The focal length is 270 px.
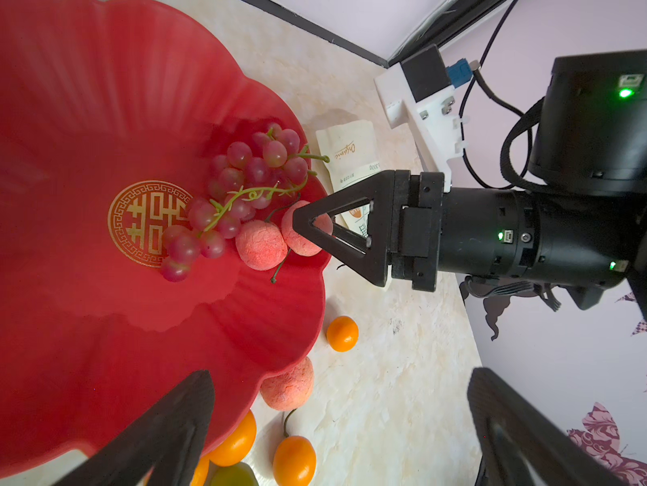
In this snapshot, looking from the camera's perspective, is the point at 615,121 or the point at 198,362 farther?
the point at 198,362

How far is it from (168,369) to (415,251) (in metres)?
0.162

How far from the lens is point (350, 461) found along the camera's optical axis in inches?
11.00

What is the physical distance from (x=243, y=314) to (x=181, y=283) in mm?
49

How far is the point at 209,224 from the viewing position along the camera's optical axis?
0.602 feet

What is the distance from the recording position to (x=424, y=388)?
0.399 m

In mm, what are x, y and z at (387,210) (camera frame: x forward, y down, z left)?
(160, -18, -39)

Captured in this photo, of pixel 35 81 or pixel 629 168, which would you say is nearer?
pixel 629 168

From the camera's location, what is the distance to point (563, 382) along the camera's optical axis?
0.546 meters

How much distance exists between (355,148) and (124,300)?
282mm

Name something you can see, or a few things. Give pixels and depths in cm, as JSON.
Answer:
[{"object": "marble-look table", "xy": [387, 379], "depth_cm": 34.4}, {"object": "cream printed paper packet", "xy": [345, 155], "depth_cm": 34.0}, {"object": "small orange ball", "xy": [343, 333], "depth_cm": 27.0}]

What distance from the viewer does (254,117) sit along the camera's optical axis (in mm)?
232

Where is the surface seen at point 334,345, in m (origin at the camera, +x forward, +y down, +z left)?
(0.269, 0.093, -0.011)

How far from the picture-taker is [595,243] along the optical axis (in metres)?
0.145

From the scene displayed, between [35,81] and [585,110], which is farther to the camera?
[35,81]

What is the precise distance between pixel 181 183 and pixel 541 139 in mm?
245

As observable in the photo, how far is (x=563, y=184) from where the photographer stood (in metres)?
0.140

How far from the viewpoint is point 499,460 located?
0.259ft
